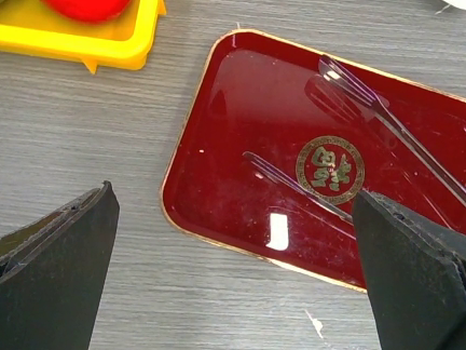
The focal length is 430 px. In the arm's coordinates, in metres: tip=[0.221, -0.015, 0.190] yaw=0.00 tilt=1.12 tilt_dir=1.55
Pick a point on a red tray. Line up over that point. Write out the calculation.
Red tray: at (263, 103)
Going straight down, the gripper lands at: (229, 229)
Error right in the picture ≈ 0.027 m
Error up in the picture ≈ 0.100 m
Picture right, in the arm's axes = (cos(yaw), sin(yaw)) = (cos(0.00), sin(0.00)) = (1.000, 0.000)
Picture up, in the arm's axes = (-sin(yaw), cos(yaw)) = (0.000, 1.000)
Move = error right × picture right + error up × picture up = 0.027 × (1.000, 0.000) + 0.100 × (0.000, 1.000) = (0.027, 0.100) m
Goal = tip + move = (0.221, -0.015) + (0.027, 0.100) = (0.248, 0.085) m
Distance to move = √(0.027² + 0.100²) = 0.104 m
Lined up already (within 0.02 m)? 0.104 ≥ 0.02, so no
